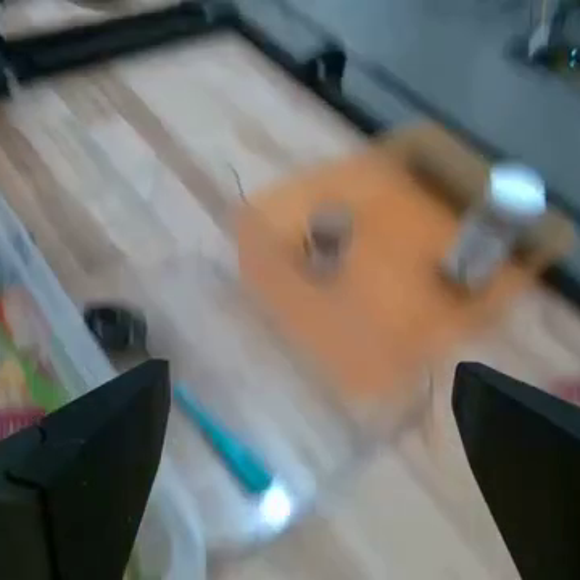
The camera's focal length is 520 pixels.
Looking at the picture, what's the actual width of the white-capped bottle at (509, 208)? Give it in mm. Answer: 47
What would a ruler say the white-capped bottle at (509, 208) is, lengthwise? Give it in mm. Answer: 114
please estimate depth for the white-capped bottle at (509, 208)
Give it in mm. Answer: 412
